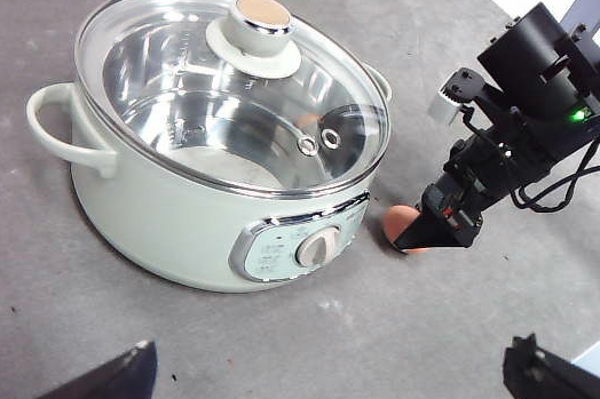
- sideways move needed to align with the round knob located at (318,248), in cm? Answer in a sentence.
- The horizontal offset in the image from the tool tip to the round knob located at (318,248) is 1.1 cm to the left.
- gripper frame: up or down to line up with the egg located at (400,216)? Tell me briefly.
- Go down.
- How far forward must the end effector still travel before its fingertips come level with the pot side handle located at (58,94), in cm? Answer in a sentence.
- Projected onto the approach axis, the distance from the fingertips to the pot side handle located at (58,94) comes to 25.5 cm.
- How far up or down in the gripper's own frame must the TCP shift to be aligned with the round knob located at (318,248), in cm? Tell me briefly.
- Go 6.2 cm down.
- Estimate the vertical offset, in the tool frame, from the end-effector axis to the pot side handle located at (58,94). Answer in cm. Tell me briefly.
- It's 4.8 cm up.
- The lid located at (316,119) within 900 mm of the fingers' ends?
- yes
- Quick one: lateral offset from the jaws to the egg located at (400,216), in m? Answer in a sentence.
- The lateral offset of the egg located at (400,216) from the gripper fingertips is 0.068 m to the right.
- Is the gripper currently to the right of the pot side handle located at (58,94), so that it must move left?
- yes
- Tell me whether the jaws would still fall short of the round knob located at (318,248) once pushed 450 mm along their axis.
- no
